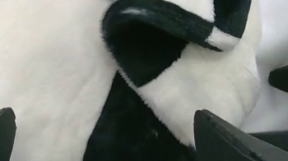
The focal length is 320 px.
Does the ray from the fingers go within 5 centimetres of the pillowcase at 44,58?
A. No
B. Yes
B.
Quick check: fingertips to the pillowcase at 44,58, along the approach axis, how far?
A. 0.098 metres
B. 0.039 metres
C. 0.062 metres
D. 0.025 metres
B.
